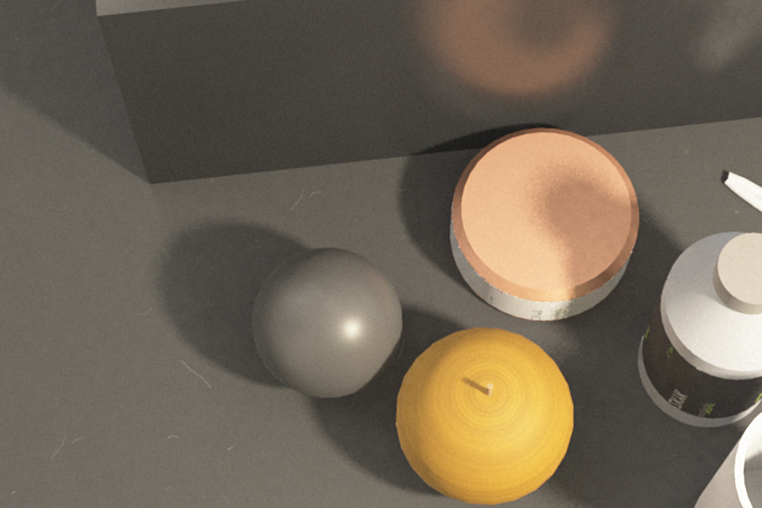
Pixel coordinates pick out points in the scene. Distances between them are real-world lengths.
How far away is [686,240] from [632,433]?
0.323ft

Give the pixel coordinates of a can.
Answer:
(543, 224)

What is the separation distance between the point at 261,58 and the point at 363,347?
131mm

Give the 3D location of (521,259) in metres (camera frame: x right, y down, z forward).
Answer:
(0.063, 0.003, 0.825)

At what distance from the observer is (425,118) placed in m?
0.844

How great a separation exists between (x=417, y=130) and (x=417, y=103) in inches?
1.16

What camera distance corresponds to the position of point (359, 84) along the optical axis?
802mm

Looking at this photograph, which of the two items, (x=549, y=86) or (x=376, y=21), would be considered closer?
(x=376, y=21)

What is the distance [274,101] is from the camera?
0.808m

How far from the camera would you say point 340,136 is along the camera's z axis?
33.49 inches

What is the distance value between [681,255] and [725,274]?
4.5 centimetres

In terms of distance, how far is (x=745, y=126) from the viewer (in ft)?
2.908

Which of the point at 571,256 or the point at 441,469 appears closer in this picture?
the point at 441,469

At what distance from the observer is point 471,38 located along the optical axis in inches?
30.46

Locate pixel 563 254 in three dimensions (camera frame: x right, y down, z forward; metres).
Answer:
(0.082, 0.000, 0.826)

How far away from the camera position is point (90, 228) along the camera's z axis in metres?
0.869

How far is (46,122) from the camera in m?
0.888
